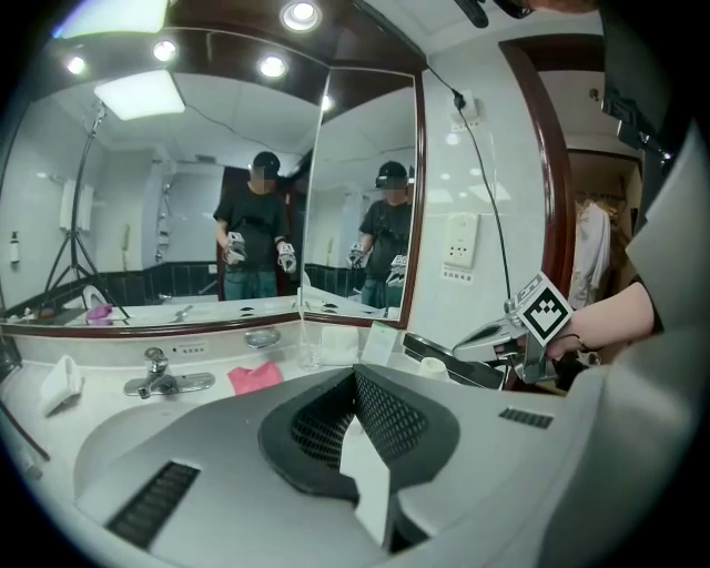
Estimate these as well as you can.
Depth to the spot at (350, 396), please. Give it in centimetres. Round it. It's about 10cm away.
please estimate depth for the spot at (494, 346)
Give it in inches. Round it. I'd say 8in.
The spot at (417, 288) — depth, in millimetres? Looks like 541mm.
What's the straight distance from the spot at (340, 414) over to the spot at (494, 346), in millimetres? That's roughly 242mm.
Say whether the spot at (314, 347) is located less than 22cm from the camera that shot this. no
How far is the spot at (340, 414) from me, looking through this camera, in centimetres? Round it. Looks like 9cm.
